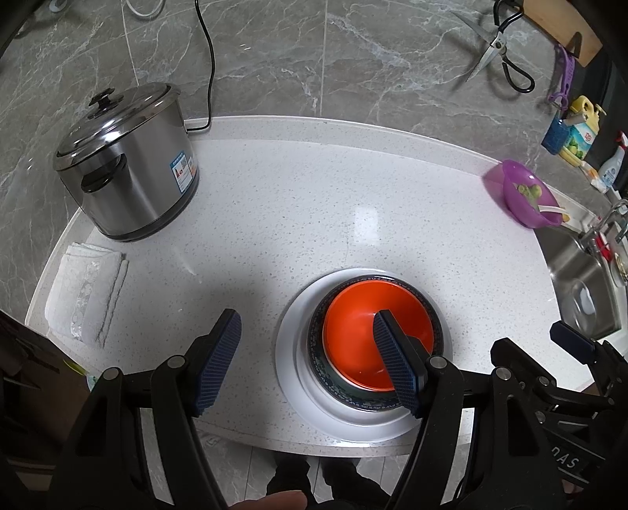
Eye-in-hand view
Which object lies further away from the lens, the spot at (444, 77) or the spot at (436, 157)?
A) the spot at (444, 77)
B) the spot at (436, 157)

B

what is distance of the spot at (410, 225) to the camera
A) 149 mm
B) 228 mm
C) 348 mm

C

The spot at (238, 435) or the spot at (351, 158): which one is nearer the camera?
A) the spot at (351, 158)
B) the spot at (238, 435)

B

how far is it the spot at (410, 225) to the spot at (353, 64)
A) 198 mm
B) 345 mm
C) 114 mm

B

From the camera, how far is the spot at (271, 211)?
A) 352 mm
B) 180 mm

A

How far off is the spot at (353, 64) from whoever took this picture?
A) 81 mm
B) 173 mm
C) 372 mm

C

